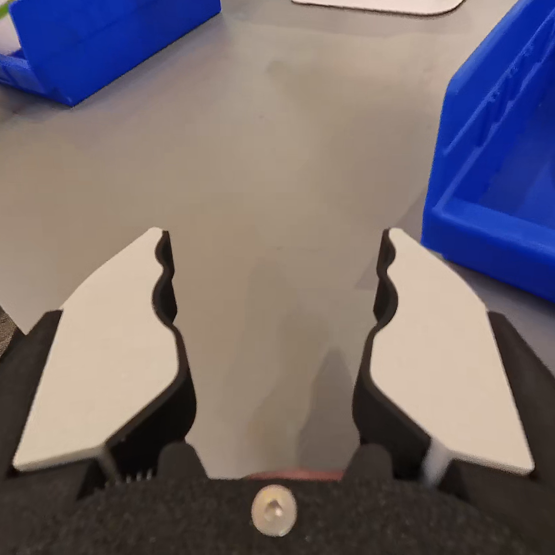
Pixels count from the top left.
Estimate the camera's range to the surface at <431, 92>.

~30.6 centimetres

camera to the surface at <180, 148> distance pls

~31.8 centimetres

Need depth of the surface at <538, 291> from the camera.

~16.5 centimetres

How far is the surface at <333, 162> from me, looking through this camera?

~27.4 centimetres

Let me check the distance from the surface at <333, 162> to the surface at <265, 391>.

~17.6 centimetres

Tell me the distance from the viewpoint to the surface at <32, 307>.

~23.9 centimetres

